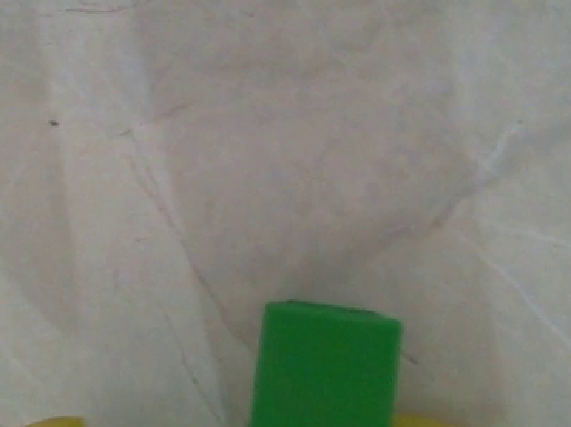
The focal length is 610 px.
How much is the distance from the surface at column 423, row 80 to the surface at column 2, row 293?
The distance of the surface at column 423, row 80 from the surface at column 2, row 293 is about 3.2 in.
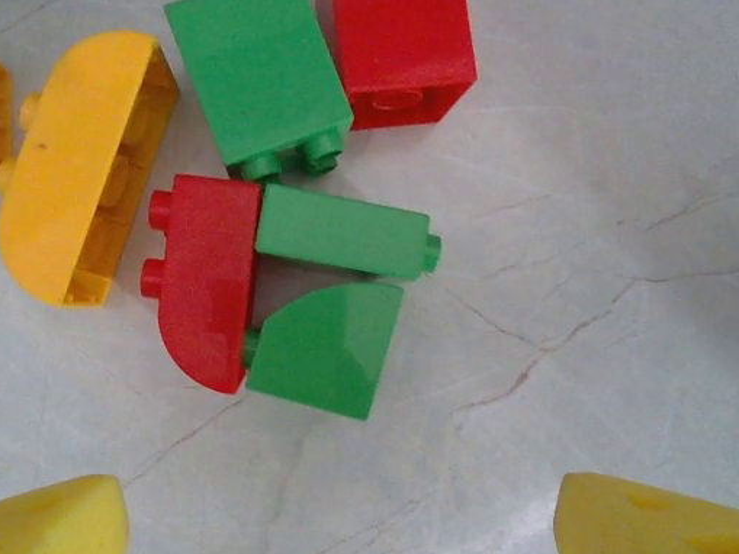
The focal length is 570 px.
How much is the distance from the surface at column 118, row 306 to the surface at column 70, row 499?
The distance of the surface at column 118, row 306 from the surface at column 70, row 499 is about 3.2 in.
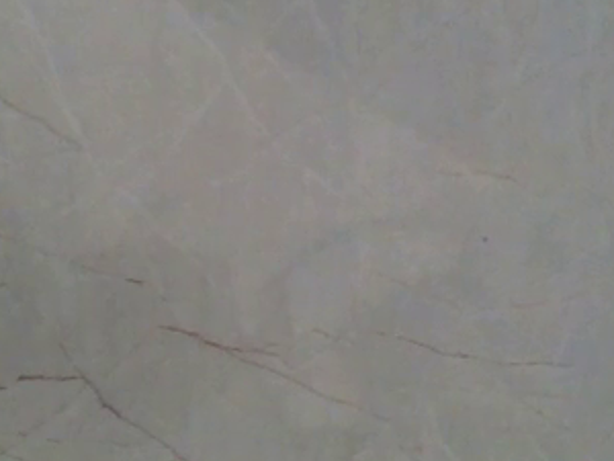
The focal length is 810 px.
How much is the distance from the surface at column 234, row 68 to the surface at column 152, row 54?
The distance of the surface at column 234, row 68 from the surface at column 152, row 54 is about 0.5 in.
